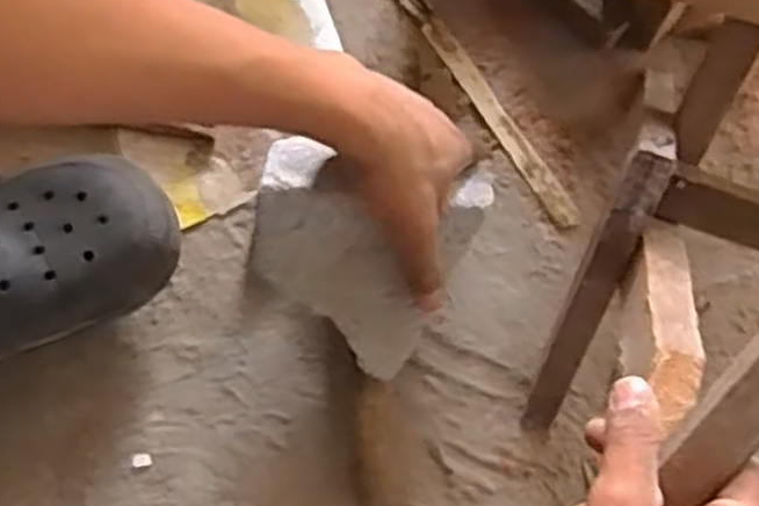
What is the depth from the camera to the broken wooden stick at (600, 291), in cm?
55.3
